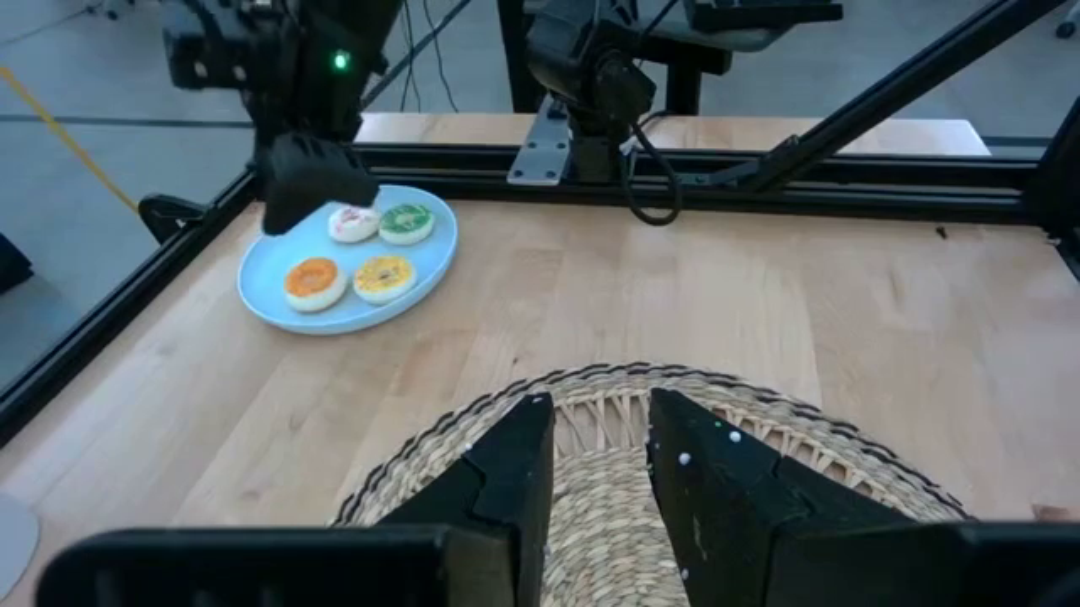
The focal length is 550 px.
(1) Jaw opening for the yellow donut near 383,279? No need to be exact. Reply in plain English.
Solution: Approximately 0.05 m.
